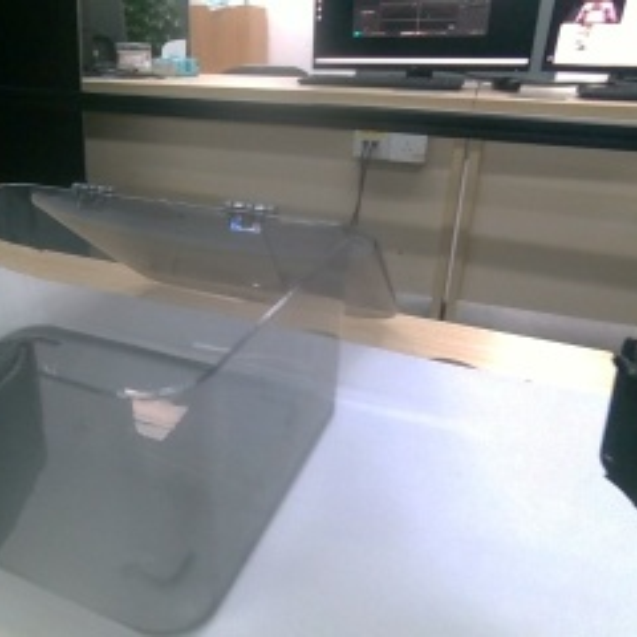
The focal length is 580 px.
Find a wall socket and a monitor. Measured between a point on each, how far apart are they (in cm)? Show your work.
Wall socket: pixel (402, 149), depth ≈ 135.1 cm
Monitor: pixel (418, 35), depth ≈ 157.6 cm
Offset across the image ≈ 39.4 cm
Depth offset = 157.6 - 135.1 = 22.5 cm
Straight-line distance = √(offset across the image² + depth offset²) = √(39.4² + 22.5²) = 45.4 cm
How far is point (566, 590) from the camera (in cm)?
21.2
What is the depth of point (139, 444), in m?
0.164
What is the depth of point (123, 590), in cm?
19.6
